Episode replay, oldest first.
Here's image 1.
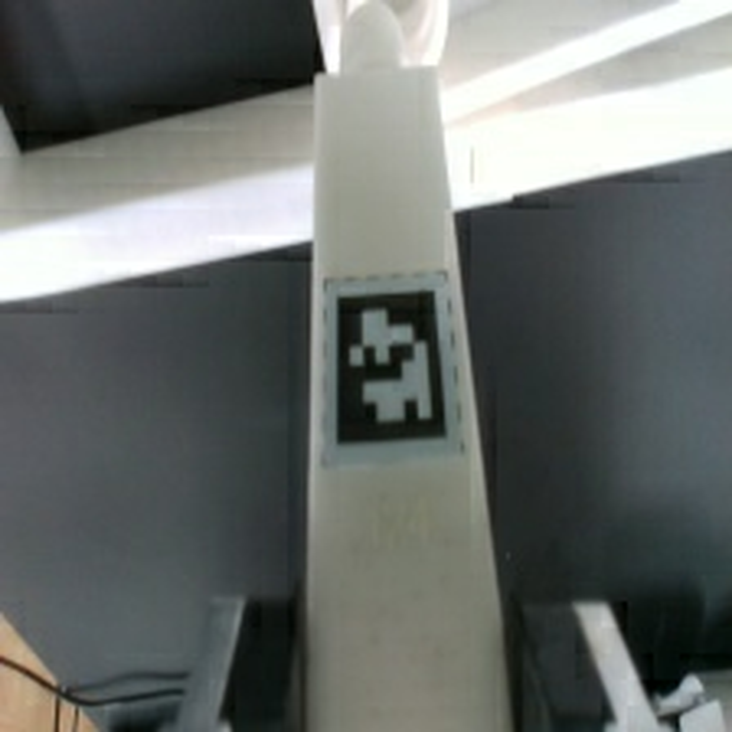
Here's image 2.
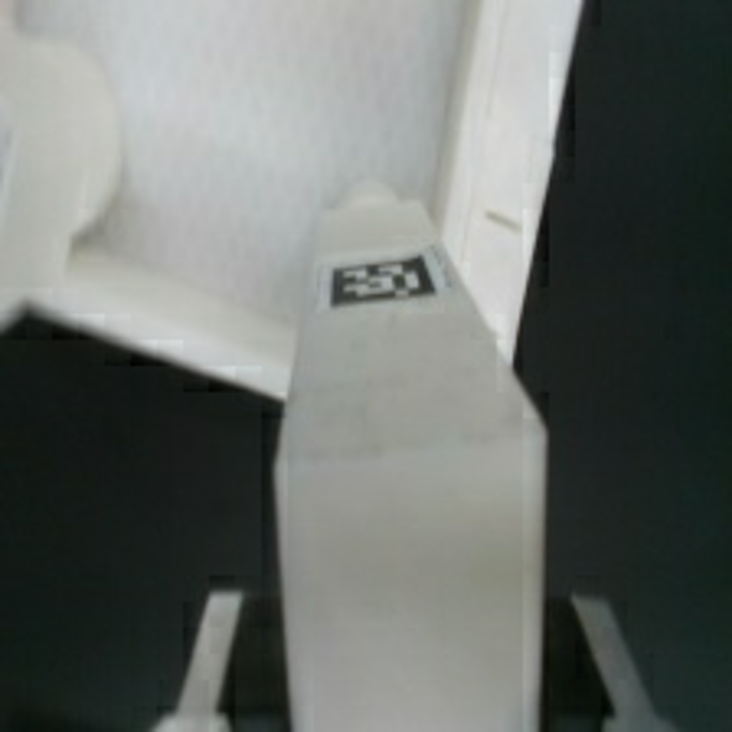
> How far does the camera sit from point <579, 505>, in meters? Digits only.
0.204
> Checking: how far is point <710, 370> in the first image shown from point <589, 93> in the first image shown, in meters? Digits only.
0.164
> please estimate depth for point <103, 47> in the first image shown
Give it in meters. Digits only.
0.202
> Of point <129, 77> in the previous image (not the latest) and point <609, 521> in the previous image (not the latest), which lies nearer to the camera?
point <129, 77> in the previous image (not the latest)
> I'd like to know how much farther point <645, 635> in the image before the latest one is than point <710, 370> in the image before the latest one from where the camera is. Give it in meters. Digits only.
0.138
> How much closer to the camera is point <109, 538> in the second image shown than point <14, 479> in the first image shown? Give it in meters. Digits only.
0.120
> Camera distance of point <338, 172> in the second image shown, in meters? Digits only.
0.178
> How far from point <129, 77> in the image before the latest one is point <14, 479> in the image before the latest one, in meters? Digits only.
0.198
